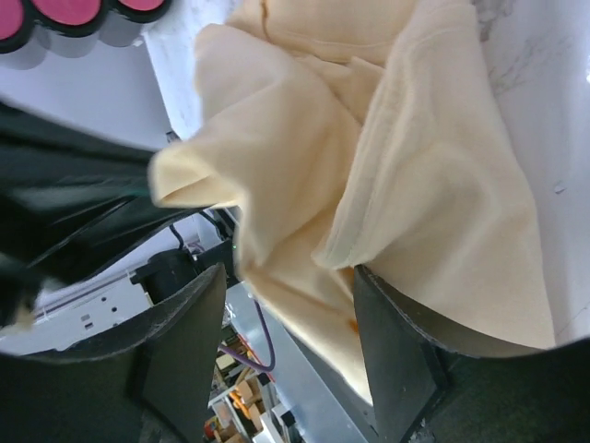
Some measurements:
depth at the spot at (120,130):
63.5 cm
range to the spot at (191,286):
11.8 cm
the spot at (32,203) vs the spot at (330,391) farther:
the spot at (330,391)
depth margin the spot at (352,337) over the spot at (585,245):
2.7 cm
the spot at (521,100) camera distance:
11.9 cm
